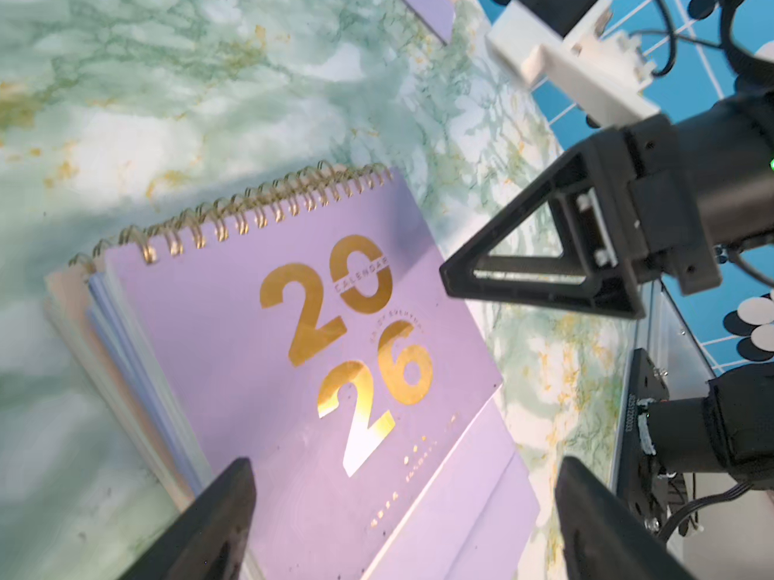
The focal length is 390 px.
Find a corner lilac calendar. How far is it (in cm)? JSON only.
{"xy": [295, 348], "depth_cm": 16.0}
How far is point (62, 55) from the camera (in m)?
0.169
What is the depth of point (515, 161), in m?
0.446
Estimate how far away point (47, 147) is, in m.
0.154
